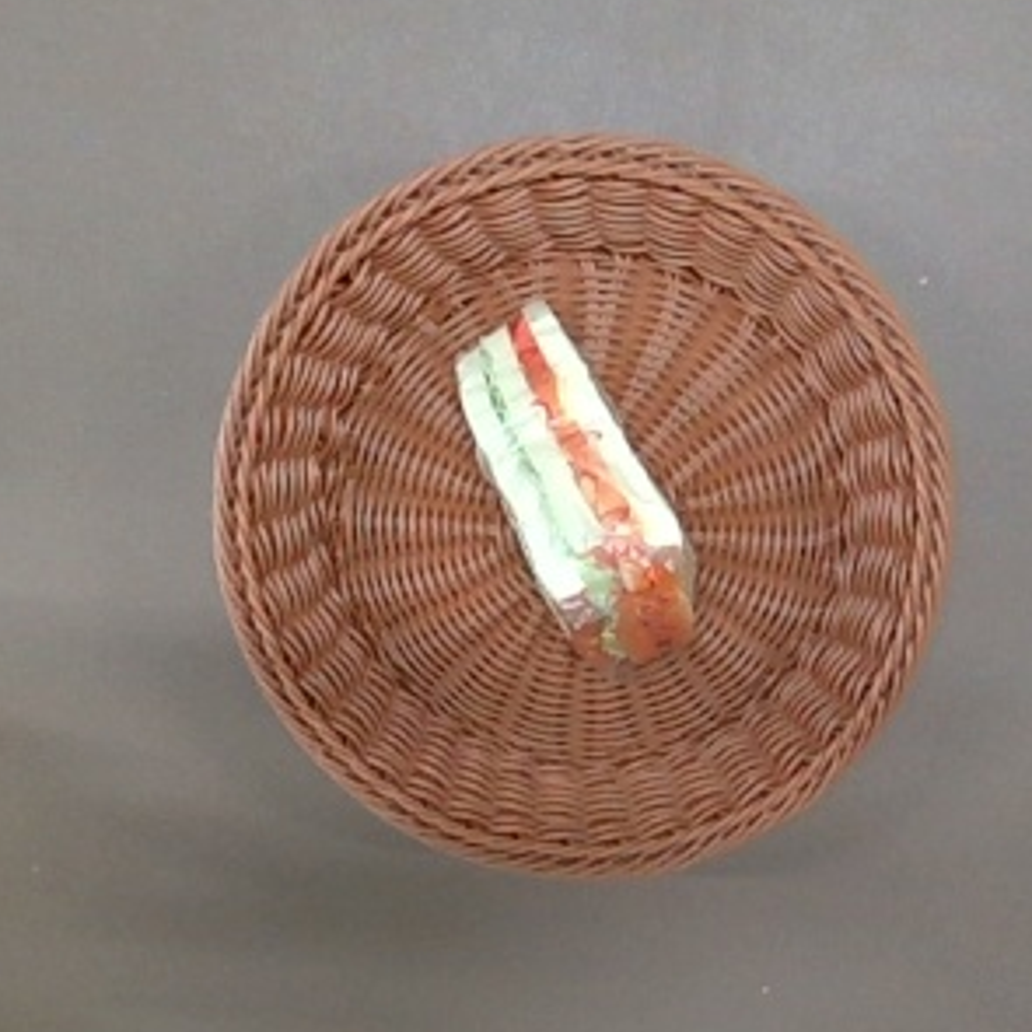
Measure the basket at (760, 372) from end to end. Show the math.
Real size ≈ 29.1 cm
Opposite edges: (584, 138), (584, 872)
Size in pixels = 872 − 138 = 734 px
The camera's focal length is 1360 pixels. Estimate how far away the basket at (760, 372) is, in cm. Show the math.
Depth = focal length × real size / size in pixels = 1360 × 29.1 / 734 = 53.9 cm
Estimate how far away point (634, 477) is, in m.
0.483
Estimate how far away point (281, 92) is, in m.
0.553
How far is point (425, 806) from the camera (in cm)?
57.2
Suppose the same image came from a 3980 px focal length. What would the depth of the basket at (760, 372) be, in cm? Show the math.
Depth = focal length × real size / size in pixels = 3980 × 29.1 / 734 = 157.8 cm
